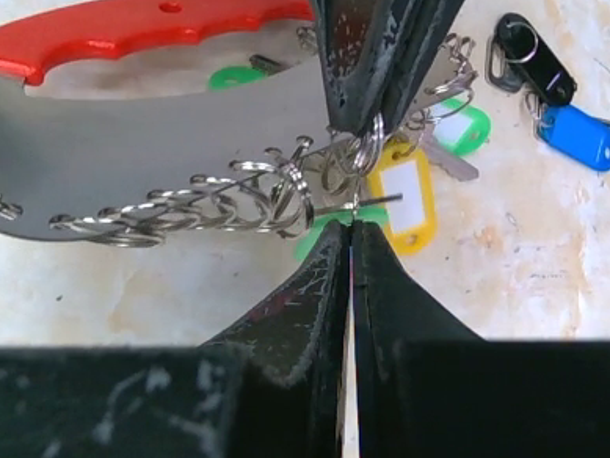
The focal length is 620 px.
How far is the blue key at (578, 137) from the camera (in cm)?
29.7
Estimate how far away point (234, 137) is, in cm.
14.5
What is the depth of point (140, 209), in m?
0.130
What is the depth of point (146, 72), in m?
0.200
